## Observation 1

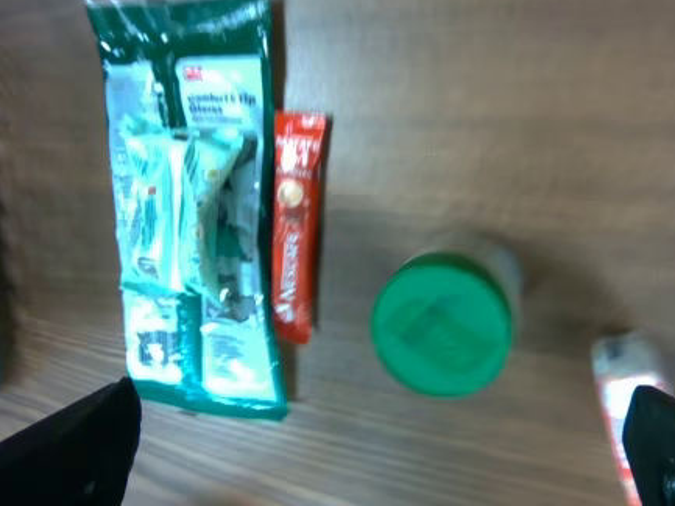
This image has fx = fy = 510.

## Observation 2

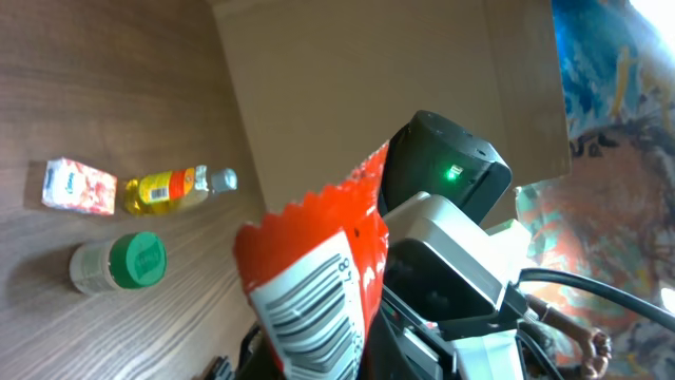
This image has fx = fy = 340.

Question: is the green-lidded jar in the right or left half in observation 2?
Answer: left

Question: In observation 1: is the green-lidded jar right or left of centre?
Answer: right

